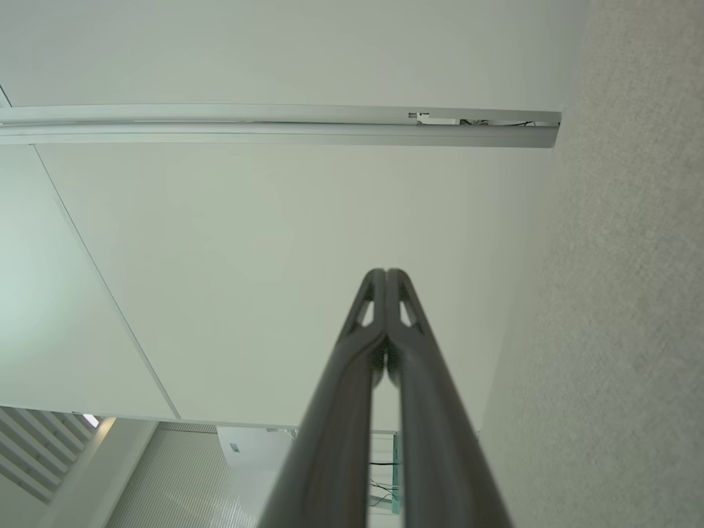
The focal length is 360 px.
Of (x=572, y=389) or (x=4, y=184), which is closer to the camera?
(x=572, y=389)

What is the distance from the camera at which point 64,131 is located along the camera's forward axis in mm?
651

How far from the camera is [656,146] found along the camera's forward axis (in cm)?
17.6

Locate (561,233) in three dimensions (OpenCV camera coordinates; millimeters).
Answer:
(179, -26, 289)

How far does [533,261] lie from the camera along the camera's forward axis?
1.164 ft

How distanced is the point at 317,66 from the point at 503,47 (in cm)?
30.4

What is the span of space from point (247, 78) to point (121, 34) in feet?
0.661

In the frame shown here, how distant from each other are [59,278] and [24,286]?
109 millimetres

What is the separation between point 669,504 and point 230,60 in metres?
0.731

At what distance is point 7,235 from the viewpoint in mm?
834

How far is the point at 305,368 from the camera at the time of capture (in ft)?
3.392

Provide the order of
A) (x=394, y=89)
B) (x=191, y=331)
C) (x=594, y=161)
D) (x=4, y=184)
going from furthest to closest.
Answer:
(x=191, y=331) → (x=4, y=184) → (x=394, y=89) → (x=594, y=161)

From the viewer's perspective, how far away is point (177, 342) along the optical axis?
995 millimetres

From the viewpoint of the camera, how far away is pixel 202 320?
946 mm

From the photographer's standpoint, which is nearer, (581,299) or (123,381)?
(581,299)

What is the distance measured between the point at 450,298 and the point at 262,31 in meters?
0.644

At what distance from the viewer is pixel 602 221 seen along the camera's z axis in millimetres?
228

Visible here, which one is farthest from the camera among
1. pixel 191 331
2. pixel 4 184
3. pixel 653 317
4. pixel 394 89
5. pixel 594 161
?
pixel 191 331

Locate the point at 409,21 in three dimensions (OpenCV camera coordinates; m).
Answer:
(0.089, -0.379, 0.541)

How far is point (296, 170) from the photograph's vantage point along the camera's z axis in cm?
70.6

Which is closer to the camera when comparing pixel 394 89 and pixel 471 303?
pixel 394 89

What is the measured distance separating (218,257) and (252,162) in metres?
0.254

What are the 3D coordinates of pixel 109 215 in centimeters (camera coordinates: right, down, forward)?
(-50.7, -10.3, 79.5)
